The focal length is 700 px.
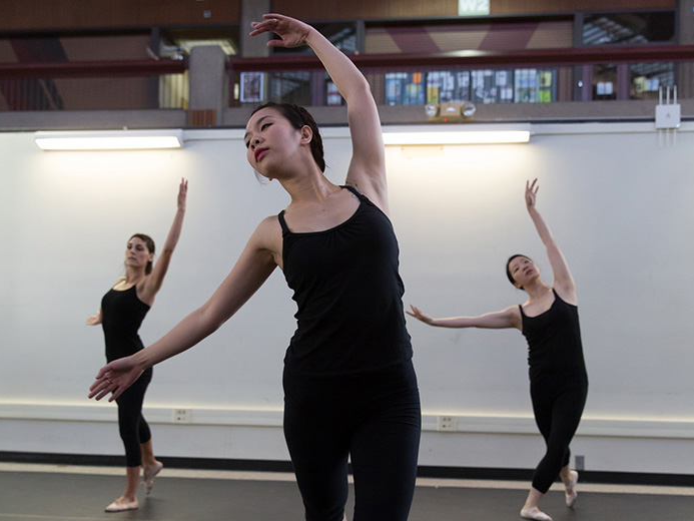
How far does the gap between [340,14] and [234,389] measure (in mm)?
4458

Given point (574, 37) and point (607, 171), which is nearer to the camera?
point (607, 171)

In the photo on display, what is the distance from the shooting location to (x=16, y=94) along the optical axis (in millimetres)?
7311

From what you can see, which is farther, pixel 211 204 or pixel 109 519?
pixel 211 204

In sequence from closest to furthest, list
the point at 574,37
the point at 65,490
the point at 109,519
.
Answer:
the point at 109,519, the point at 65,490, the point at 574,37

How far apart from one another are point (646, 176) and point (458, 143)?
1280 millimetres

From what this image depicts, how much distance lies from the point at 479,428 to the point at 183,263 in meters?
2.35

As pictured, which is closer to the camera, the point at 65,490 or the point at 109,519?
the point at 109,519

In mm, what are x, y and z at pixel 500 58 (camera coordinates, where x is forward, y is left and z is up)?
(5169, -1133, 1492)

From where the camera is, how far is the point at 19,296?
5151 millimetres

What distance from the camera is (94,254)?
5.12 metres

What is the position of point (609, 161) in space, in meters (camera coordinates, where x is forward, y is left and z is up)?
(4.75, -1.78, 0.67)

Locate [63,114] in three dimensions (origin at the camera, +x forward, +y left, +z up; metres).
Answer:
(6.91, 2.80, 1.44)

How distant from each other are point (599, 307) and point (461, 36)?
388cm

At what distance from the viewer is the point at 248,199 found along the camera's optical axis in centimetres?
502

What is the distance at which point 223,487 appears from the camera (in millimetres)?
4326

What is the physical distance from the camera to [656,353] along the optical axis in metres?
4.59

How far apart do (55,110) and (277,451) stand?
14.2 feet

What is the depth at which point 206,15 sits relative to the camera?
7762mm

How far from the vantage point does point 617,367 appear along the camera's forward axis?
15.1 ft

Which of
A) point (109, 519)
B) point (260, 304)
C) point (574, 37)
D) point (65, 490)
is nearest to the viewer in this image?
point (109, 519)

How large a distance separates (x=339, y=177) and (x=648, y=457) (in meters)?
2.78

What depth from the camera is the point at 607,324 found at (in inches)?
183
